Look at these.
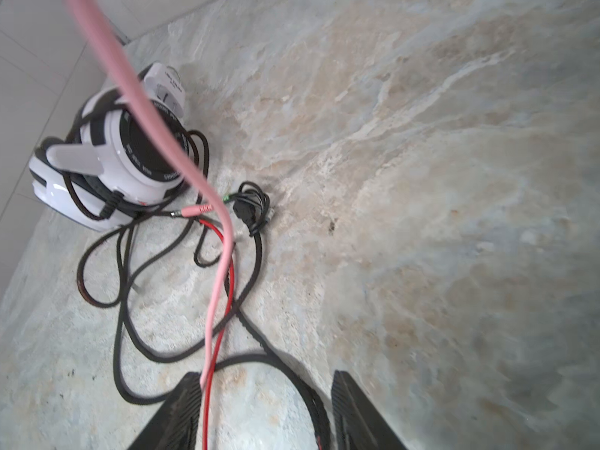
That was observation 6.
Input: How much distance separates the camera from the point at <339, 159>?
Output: 19.0 cm.
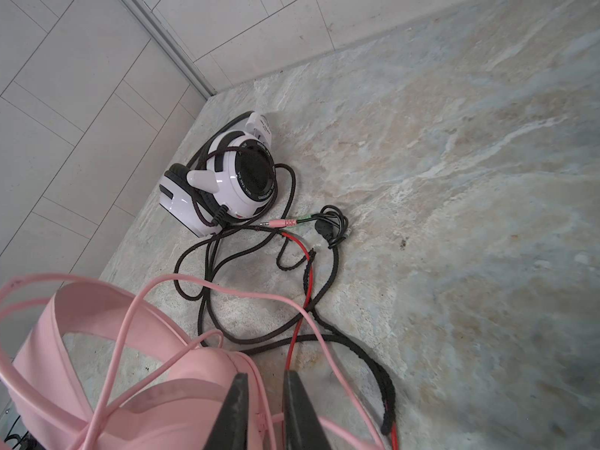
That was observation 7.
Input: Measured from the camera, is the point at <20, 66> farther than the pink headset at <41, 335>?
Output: Yes.
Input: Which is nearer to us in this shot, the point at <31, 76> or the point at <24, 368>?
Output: The point at <24, 368>.
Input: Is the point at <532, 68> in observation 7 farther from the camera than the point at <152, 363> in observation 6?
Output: Yes.
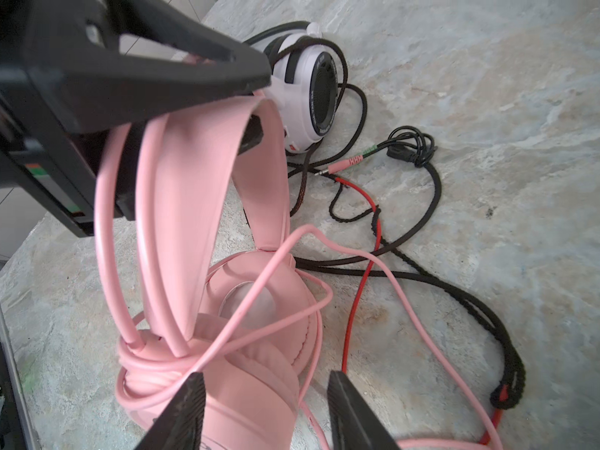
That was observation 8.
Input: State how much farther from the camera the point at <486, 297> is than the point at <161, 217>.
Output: 10.6 cm.
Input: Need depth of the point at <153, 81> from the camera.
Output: 7.9 cm.
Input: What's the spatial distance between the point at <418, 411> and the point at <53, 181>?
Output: 23.6 cm.
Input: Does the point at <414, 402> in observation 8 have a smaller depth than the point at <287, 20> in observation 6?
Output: Yes.
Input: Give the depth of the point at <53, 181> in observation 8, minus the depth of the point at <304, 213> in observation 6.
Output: -10.6 cm.
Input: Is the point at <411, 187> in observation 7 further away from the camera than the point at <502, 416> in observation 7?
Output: Yes.
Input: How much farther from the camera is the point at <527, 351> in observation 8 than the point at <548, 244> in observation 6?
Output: 5.1 cm.
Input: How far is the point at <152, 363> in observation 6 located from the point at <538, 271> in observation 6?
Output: 26.2 cm.
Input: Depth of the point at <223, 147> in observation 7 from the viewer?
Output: 26.9 cm.
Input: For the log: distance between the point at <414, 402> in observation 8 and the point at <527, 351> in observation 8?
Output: 7.6 cm.
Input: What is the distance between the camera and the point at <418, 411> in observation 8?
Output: 17.8 cm.
